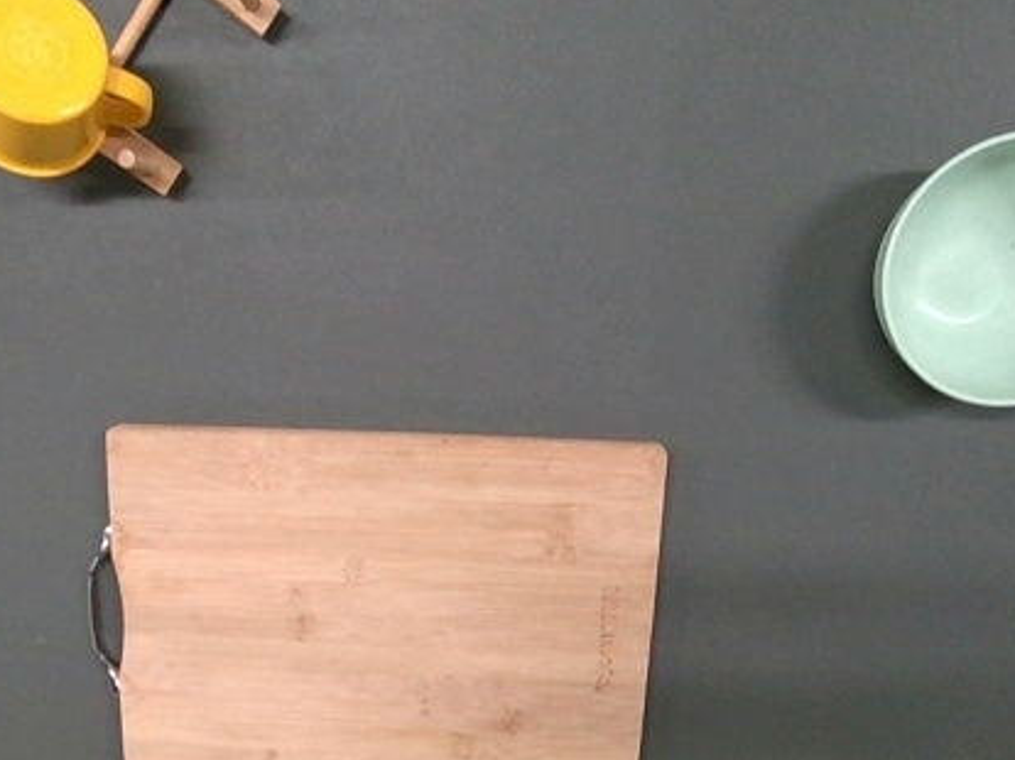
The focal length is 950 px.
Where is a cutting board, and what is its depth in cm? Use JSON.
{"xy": [376, 619], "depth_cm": 58.1}
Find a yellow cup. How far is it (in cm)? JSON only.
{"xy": [38, 94], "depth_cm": 43.1}
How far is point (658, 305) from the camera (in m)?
0.536
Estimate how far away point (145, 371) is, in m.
0.564
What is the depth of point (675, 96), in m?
0.510
